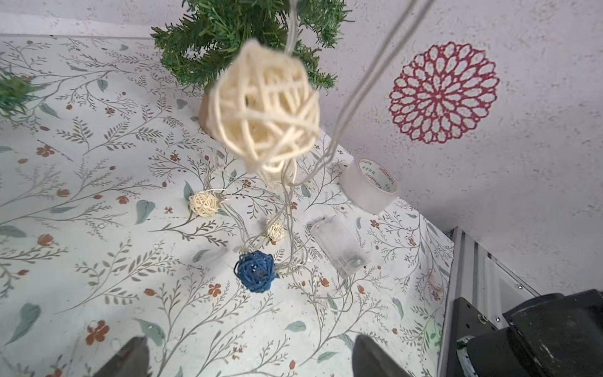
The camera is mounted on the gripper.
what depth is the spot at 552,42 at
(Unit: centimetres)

47.7

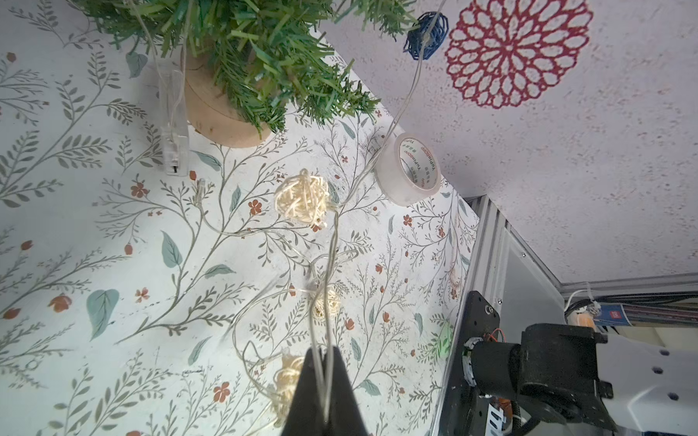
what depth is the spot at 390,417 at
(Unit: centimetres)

29.8

